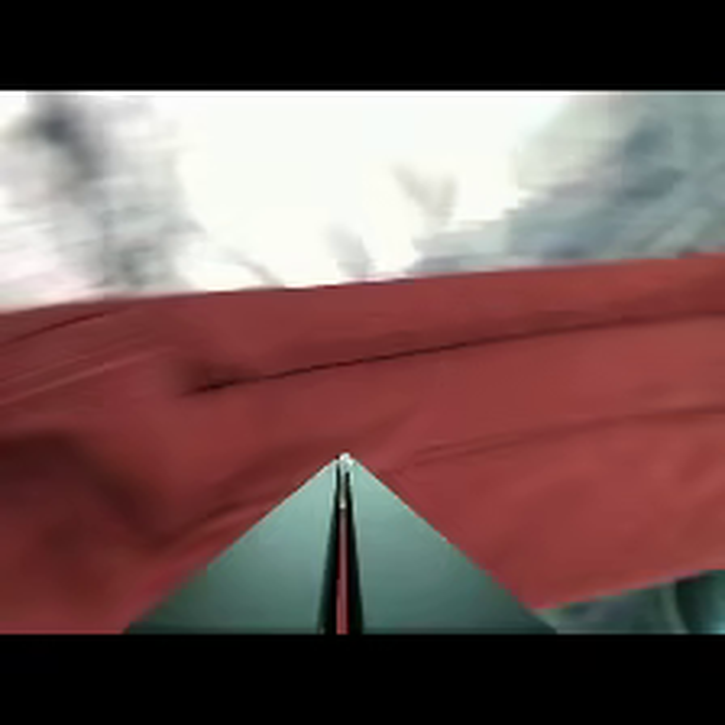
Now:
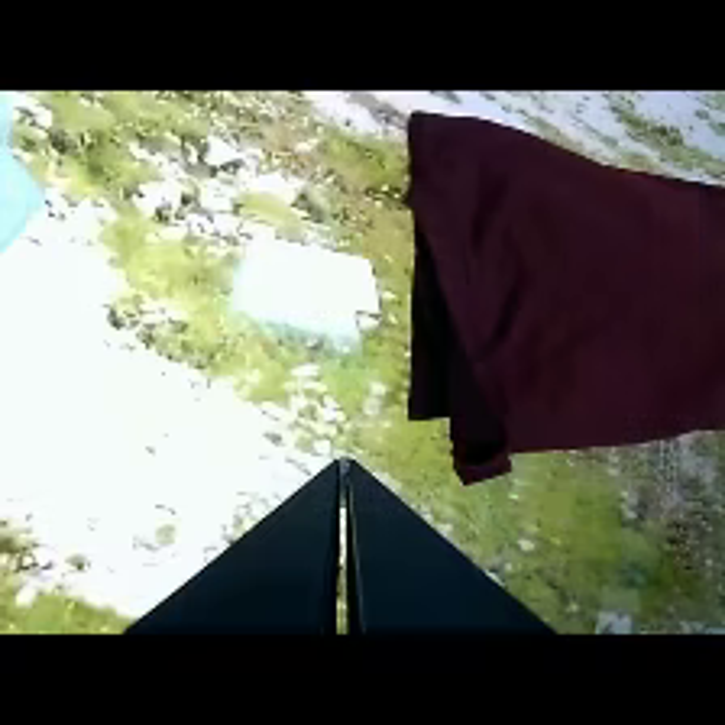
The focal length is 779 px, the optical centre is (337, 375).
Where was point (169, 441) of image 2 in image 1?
out of view
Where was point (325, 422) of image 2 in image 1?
out of view
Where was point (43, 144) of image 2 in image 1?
out of view
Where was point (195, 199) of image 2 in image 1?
out of view
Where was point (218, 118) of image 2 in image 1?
out of view
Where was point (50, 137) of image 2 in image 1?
out of view
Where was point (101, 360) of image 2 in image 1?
out of view
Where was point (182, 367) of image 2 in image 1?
out of view
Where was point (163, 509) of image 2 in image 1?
out of view
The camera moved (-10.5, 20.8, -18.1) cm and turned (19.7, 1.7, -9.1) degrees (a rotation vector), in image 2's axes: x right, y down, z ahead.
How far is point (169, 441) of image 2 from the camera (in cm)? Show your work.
In image 1: out of view, so can't triangulate
Estimated depth ≈ 41.3 cm
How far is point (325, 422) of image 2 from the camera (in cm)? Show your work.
In image 1: out of view, so can't triangulate
Estimated depth ≈ 43.8 cm
